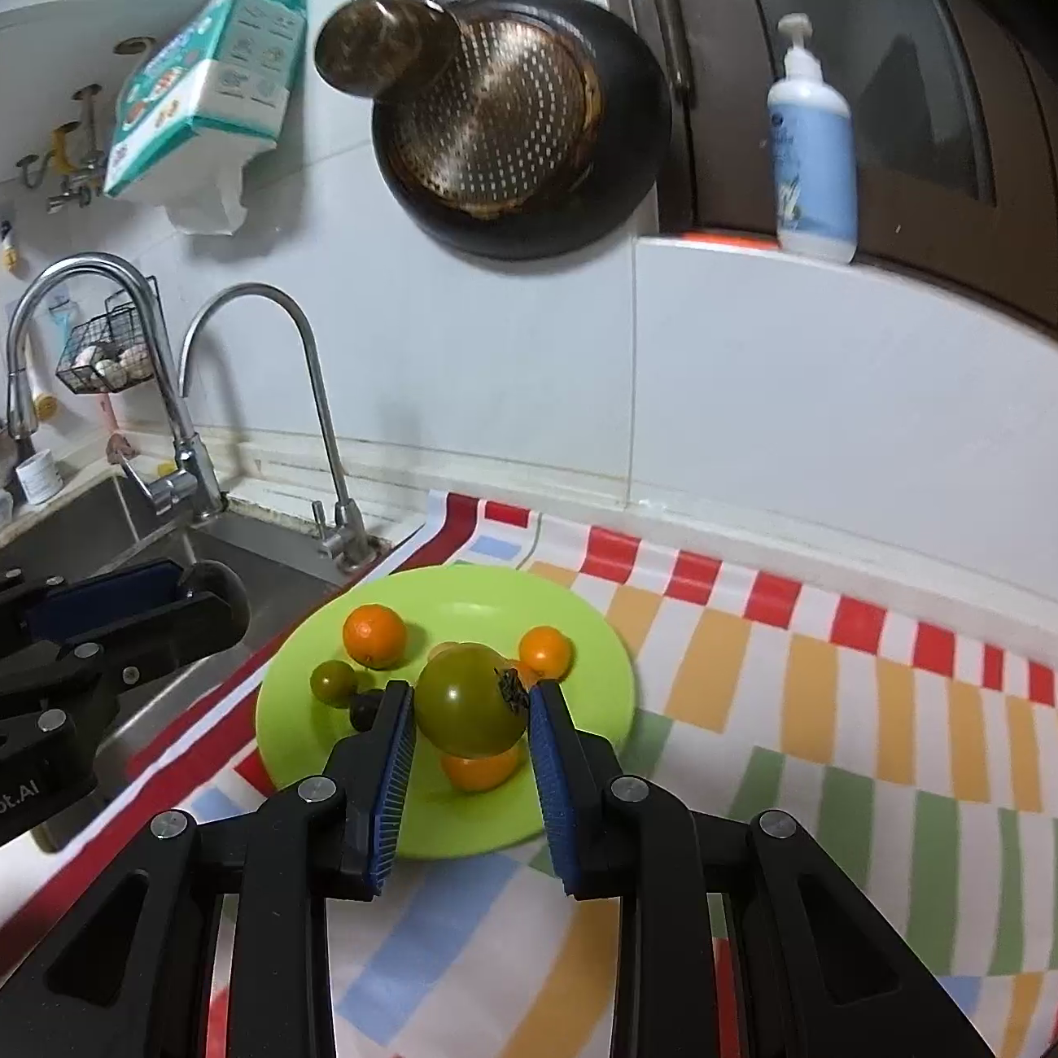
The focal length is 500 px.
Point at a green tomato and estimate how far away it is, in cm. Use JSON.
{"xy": [470, 710], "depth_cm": 11.2}
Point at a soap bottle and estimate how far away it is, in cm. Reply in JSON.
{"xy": [828, 229], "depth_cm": 20.3}
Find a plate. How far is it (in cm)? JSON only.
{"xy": [465, 604], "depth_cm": 34.9}
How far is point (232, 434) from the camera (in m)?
0.628
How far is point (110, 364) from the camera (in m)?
0.551
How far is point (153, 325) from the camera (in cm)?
43.8
